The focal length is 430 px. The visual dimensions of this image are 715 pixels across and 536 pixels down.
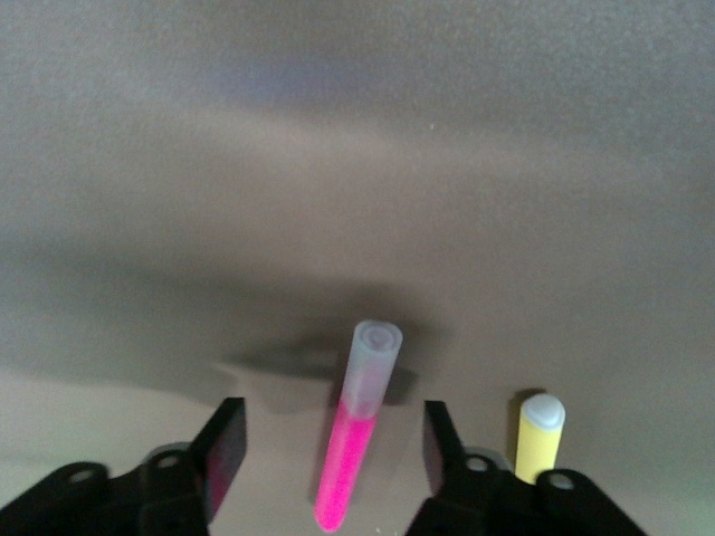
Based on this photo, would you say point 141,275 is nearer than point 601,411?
Yes

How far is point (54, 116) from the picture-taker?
97 millimetres

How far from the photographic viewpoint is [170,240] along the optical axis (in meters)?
0.118

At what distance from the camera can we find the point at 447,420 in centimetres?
13.9

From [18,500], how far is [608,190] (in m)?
0.160

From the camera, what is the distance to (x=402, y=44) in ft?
0.291

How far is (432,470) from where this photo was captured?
0.136 m

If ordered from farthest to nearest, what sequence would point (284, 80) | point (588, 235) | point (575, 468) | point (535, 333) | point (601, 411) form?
point (575, 468) → point (601, 411) → point (535, 333) → point (588, 235) → point (284, 80)

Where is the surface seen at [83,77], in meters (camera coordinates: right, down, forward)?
(-0.059, -0.042, 0.092)

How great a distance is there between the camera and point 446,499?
93mm

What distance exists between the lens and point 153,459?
0.113 m

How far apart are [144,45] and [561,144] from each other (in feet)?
0.310

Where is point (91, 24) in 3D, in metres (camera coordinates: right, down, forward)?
(-0.054, -0.050, 0.086)

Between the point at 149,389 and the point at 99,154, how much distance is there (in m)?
0.090

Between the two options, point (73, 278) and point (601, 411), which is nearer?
point (73, 278)

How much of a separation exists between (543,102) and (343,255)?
2.43 inches

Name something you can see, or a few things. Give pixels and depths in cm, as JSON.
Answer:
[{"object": "pink marker", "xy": [352, 458], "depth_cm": 17.0}, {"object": "yellow marker", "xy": [540, 441], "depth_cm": 16.5}]

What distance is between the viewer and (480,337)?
0.467 feet
